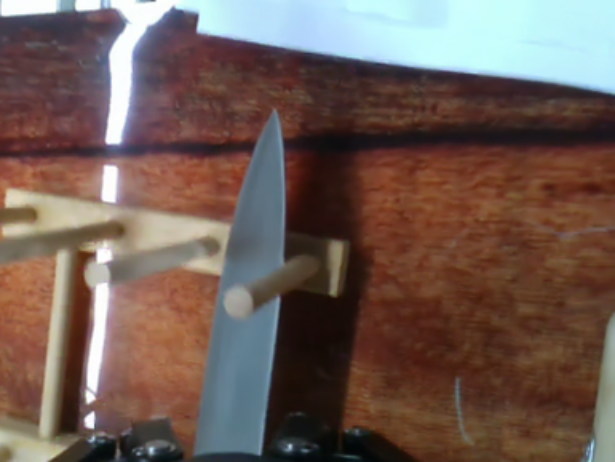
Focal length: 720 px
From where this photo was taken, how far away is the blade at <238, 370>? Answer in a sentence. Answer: The camera is 28.1 cm from the blade at <238, 370>.
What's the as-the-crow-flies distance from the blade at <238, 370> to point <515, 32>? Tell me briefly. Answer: 16.4 cm
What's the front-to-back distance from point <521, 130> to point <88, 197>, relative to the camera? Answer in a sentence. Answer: Point <88, 197> is 4.3 cm farther back.
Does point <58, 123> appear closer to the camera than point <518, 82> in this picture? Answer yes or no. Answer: no
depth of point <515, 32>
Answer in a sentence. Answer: Its depth is about 27.6 cm.
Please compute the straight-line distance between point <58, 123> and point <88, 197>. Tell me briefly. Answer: About 3.7 cm apart.
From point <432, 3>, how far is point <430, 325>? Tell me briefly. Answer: Around 12.4 cm, point to point.
